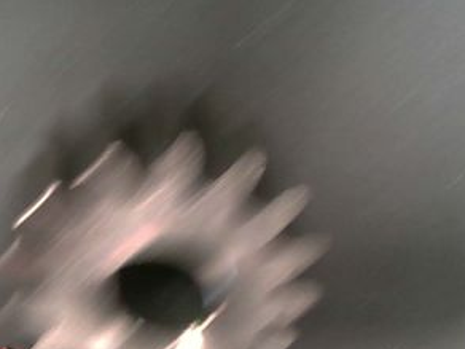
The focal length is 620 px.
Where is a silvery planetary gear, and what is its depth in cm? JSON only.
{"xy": [123, 212], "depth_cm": 8.6}
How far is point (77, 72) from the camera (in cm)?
8.7
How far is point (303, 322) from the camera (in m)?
0.120
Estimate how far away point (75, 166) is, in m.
0.094
